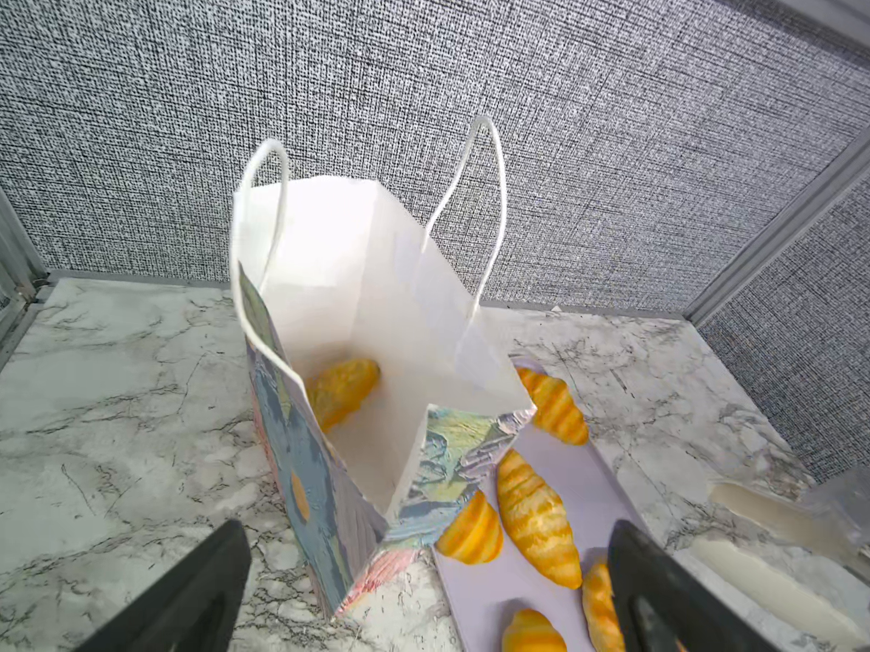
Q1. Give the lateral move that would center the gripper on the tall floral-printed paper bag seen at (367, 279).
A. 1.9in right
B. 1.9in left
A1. B

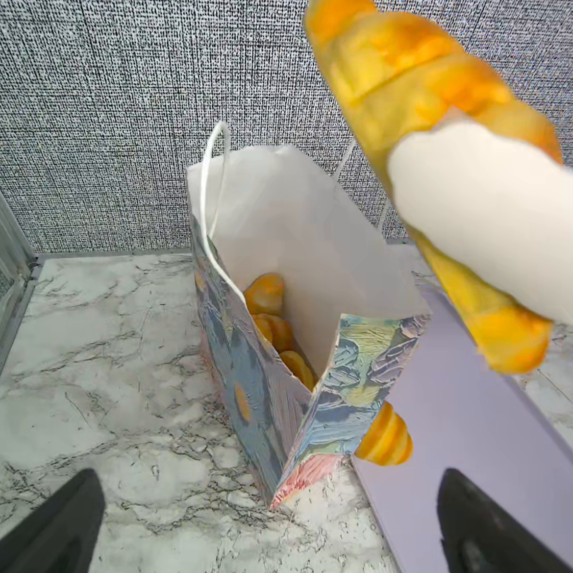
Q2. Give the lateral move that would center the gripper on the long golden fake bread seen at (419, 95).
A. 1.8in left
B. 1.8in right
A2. B

